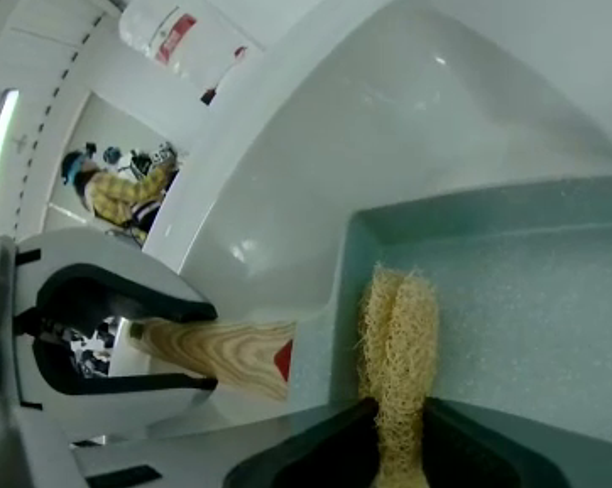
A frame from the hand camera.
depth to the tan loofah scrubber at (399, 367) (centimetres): 9
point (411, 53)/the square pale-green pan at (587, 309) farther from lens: point (411, 53)
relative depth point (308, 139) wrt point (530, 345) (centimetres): 9
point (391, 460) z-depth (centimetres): 8
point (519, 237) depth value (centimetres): 10
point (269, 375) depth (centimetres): 12
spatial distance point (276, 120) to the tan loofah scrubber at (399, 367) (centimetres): 16
